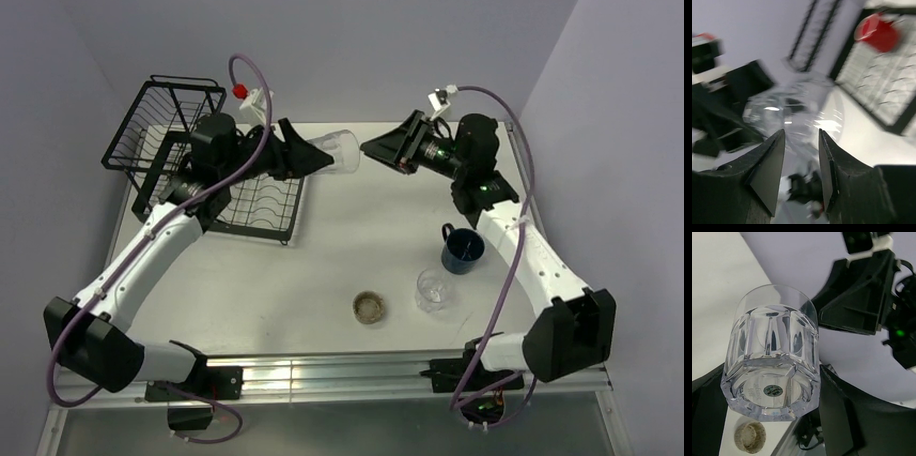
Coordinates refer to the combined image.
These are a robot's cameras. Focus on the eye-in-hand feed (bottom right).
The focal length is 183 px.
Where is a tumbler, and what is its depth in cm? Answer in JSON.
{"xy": [771, 367], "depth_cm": 10.3}
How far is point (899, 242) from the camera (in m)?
0.533
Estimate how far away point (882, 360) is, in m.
0.723
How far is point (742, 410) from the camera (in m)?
0.119
